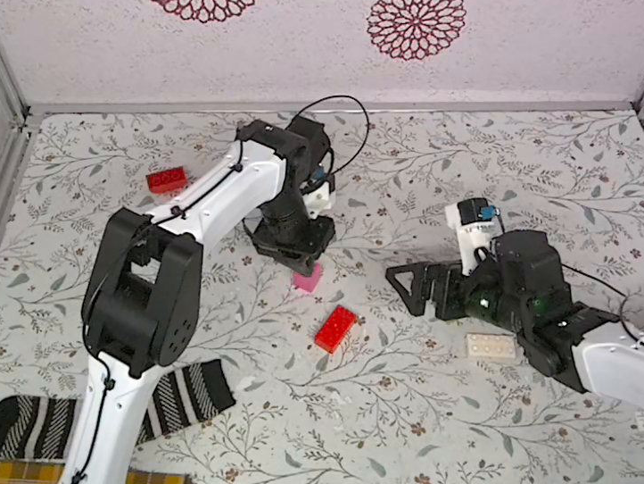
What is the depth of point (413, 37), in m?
1.18
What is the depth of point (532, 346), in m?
0.68
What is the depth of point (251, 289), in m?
1.00
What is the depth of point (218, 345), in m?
0.95
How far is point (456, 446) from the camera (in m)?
0.85
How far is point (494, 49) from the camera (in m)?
1.20
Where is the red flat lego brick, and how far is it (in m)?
(341, 322), 0.946 m
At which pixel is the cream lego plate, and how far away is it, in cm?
(475, 345), 92.4 cm
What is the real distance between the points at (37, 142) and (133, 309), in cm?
70.1
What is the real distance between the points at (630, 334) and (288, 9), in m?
0.74
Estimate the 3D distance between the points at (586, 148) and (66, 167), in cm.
92.0
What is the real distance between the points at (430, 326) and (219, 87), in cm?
59.0
